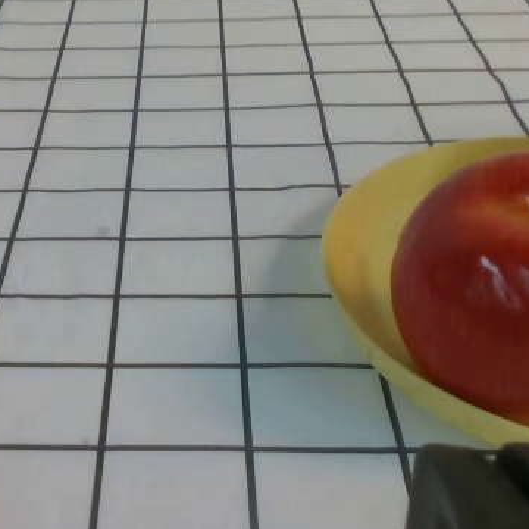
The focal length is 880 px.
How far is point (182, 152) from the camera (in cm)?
43.7
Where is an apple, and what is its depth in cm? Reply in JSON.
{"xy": [503, 275], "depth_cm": 24.7}
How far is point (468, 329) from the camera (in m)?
0.258
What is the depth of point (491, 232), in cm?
25.2
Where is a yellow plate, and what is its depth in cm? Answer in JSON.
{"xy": [369, 216], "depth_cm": 36.5}
